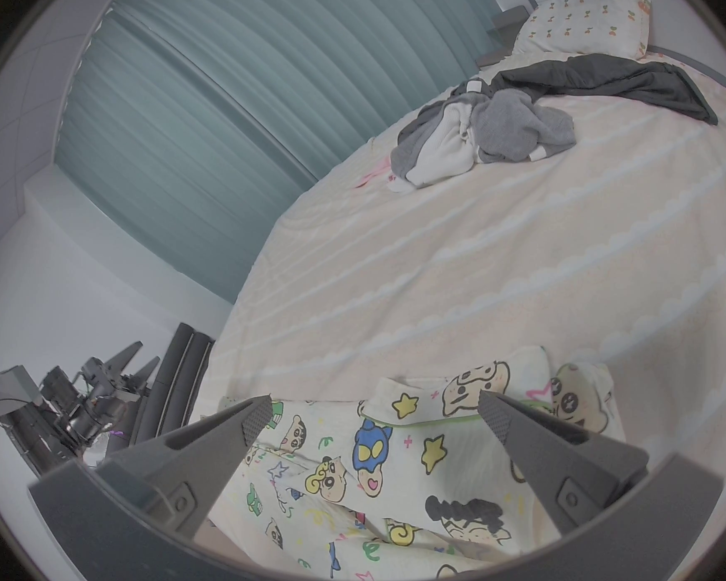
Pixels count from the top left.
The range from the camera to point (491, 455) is 0.08 meters.
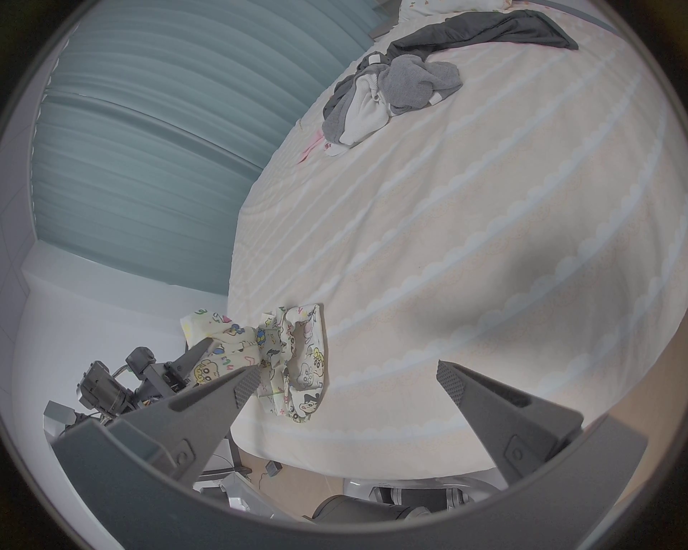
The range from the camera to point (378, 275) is 0.25 meters.
